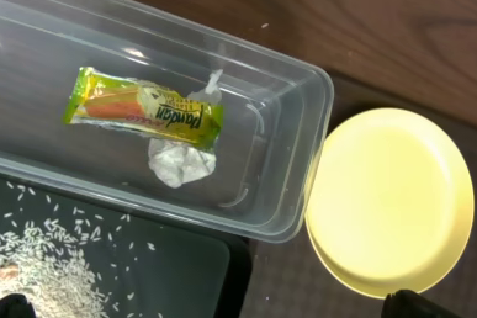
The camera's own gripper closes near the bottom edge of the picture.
5 inches forward along the gripper axis — would that still leave it short of the white tissue seen at (183, 164)? -> yep
what's the forward distance to the snack wrapper from the fingertips along the approach axis
Report lengths in inches. -> 10
So if I just push forward from here, do I pass within 2 inches of the snack wrapper? -> nope
